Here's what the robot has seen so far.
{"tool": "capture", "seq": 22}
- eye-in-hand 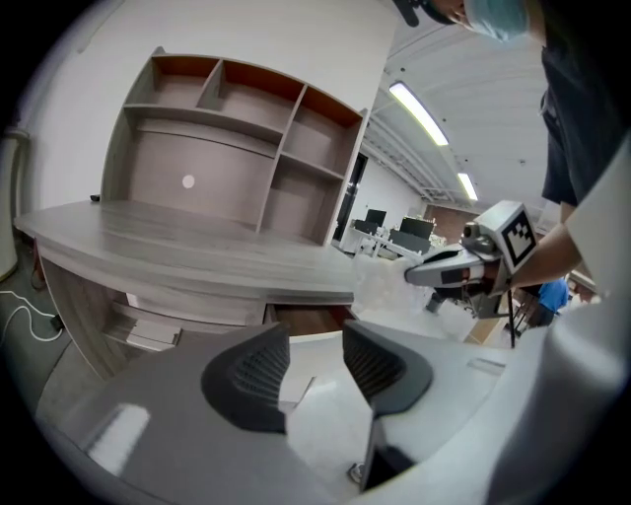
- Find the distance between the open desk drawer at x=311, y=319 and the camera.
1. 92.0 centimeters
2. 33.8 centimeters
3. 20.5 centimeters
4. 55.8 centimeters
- 2. 33.8 centimeters
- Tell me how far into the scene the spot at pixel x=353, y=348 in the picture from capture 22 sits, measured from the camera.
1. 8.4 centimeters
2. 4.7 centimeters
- 1. 8.4 centimeters
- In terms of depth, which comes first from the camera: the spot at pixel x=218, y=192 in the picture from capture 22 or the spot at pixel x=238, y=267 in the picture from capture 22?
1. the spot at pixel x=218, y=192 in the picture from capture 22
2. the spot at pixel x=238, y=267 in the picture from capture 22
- 2. the spot at pixel x=238, y=267 in the picture from capture 22
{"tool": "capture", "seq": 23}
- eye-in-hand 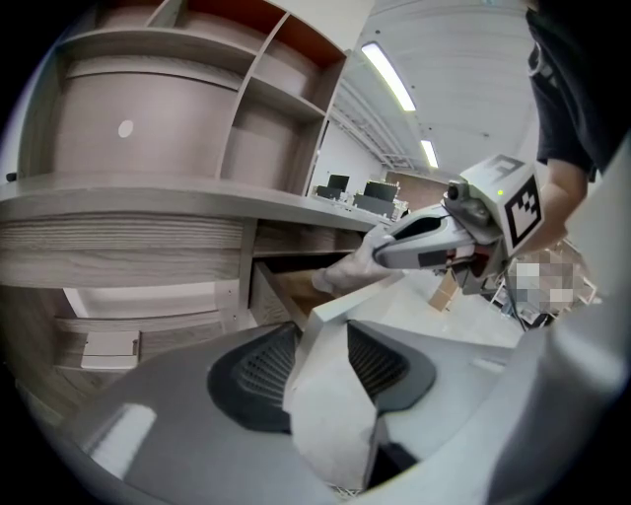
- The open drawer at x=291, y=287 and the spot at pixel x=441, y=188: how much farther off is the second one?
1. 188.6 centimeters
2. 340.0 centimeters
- 2. 340.0 centimeters
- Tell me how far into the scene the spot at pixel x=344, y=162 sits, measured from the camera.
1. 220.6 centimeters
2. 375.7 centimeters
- 2. 375.7 centimeters
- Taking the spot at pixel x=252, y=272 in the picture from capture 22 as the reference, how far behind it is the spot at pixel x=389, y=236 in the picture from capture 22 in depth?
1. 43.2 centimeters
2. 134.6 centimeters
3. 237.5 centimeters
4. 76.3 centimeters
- 3. 237.5 centimeters
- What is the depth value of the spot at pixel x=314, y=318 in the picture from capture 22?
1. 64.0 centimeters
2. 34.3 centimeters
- 2. 34.3 centimeters
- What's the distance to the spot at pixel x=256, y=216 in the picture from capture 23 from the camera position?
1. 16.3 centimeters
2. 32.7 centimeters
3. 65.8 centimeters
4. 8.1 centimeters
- 4. 8.1 centimeters
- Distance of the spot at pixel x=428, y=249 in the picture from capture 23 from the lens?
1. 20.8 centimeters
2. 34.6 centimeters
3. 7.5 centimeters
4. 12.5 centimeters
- 4. 12.5 centimeters
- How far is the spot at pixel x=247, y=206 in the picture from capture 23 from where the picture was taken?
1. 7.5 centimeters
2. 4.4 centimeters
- 1. 7.5 centimeters
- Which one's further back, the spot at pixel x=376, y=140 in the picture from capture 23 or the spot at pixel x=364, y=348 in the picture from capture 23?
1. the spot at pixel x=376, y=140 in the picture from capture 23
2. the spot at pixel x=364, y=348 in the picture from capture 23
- 1. the spot at pixel x=376, y=140 in the picture from capture 23
